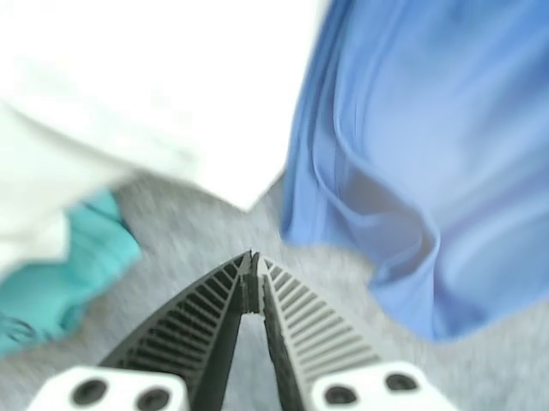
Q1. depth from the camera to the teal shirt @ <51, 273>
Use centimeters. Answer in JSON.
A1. {"estimate_cm": 16.3}

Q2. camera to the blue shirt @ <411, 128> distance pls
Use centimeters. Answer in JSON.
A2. {"estimate_cm": 16.6}

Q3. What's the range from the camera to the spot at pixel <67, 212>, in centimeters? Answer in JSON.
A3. {"estimate_cm": 16.9}

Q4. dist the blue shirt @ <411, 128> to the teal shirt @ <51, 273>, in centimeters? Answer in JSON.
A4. {"estimate_cm": 16.4}

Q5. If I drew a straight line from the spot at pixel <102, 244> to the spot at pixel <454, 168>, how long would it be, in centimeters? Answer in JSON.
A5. {"estimate_cm": 15.9}

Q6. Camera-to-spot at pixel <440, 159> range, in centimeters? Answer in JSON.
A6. {"estimate_cm": 17.1}

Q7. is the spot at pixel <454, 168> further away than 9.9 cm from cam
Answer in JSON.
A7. {"estimate": true}

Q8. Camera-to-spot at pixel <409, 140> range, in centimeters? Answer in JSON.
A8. {"estimate_cm": 16.8}

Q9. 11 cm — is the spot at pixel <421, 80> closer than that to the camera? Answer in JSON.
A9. {"estimate": false}

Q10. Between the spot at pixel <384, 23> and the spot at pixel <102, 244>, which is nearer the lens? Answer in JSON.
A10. {"estimate": "spot at pixel <384, 23>"}

